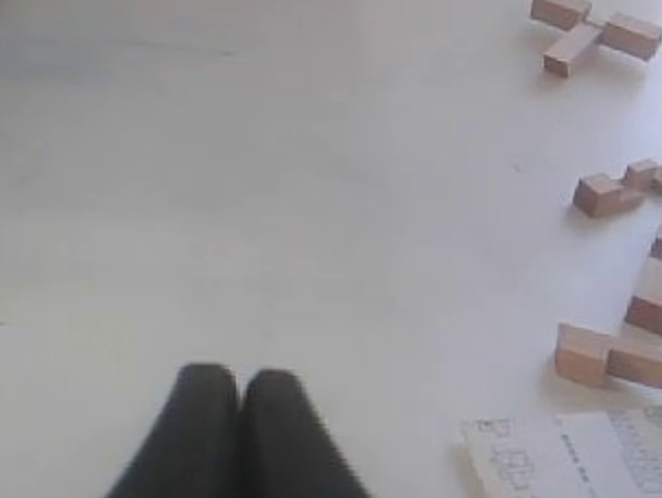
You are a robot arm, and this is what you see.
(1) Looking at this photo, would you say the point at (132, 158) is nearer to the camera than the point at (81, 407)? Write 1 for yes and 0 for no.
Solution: 0
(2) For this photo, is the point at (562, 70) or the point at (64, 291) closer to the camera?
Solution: point at (64, 291)
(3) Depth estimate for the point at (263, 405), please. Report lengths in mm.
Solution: 108
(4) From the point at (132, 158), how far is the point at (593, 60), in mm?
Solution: 234
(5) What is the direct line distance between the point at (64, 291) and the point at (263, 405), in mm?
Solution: 268
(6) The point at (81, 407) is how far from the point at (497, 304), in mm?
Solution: 145
